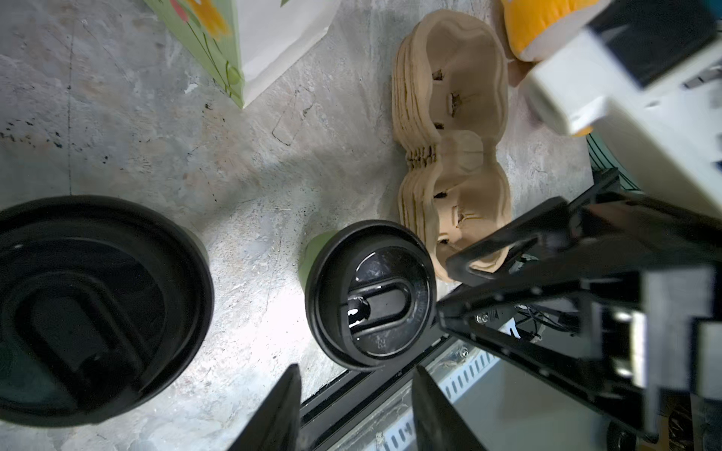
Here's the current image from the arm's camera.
Nudging the yellow plush so it sits further from the image's vertical centre line means moving it which way, left or right?
right
To drag a selection box from the center of the yellow plush to the center of the black lid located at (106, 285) in top-origin pixel coordinates, would the y displacement be positive or negative?
positive
Numbering the items starting from the image's left edge, which gets number 1, the yellow plush or the black lid?
the black lid
After a top-bottom mirror of this image, would the black lid sit in the right or left half?
left
A shout from the camera bounces off each object. Which of the yellow plush or the black lid sends its echo back quicker?
the black lid
